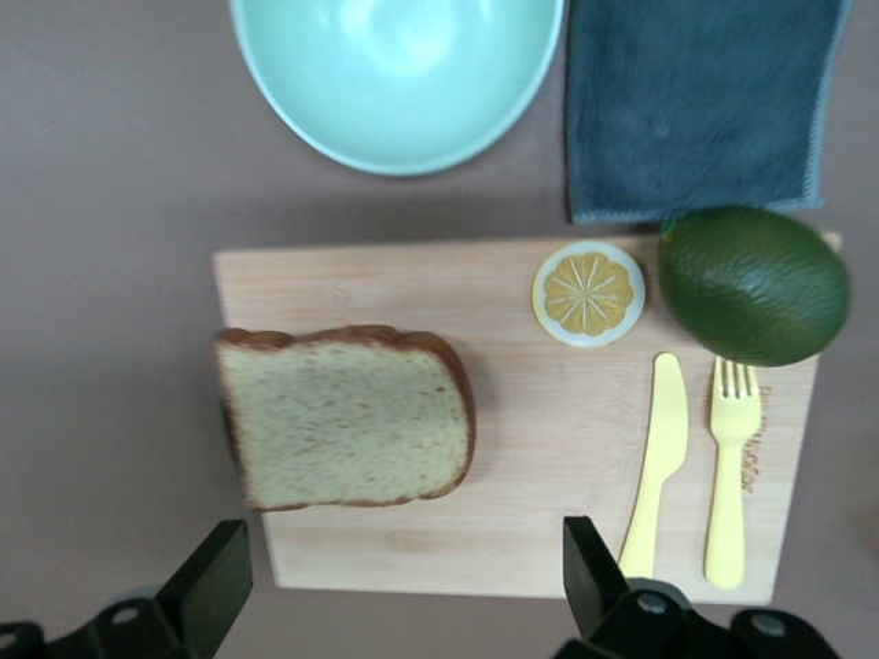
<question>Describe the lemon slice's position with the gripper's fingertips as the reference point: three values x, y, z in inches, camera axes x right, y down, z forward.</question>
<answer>3.4, -3.2, 4.6</answer>
